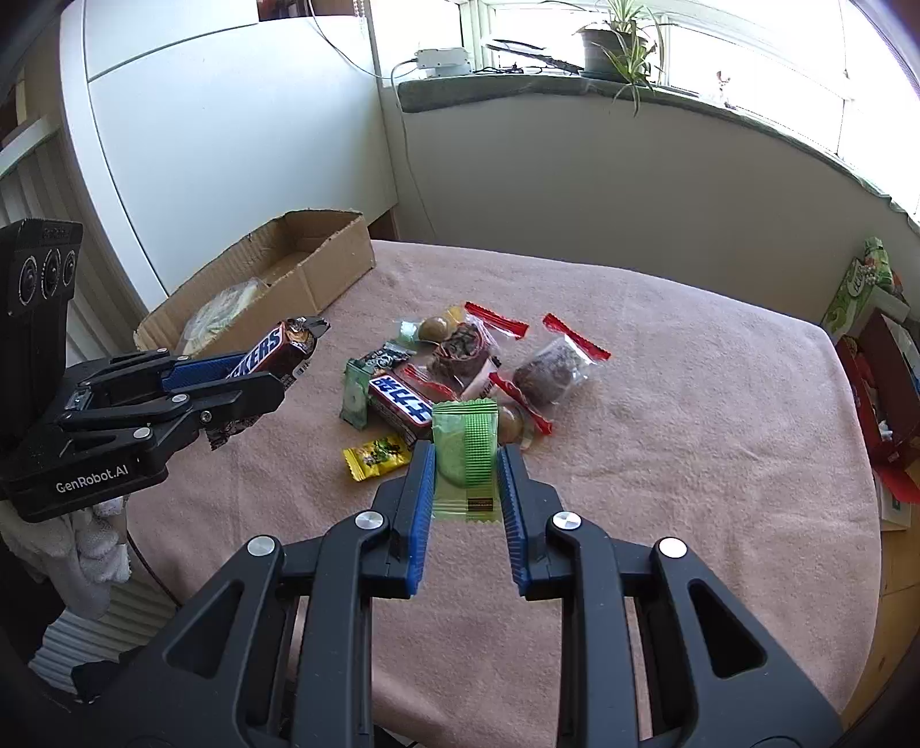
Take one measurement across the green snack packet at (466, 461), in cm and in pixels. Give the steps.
Physical size ≈ 4.3 cm
Edges: (466, 401), (467, 521)
Size in pixels = sqrt((467 - 466)^2 + (521 - 401)^2) = 120 px
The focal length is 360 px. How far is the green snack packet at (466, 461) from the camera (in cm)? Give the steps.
Depth = focal length * physical size / size in pixels = 360 * 4.3 / 120 = 12.9 cm
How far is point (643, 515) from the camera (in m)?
0.172
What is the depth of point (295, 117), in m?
0.471
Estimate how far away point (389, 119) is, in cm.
68.0
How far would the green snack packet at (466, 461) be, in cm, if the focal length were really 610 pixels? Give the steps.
Depth = focal length * physical size / size in pixels = 610 * 4.3 / 120 = 21.9 cm
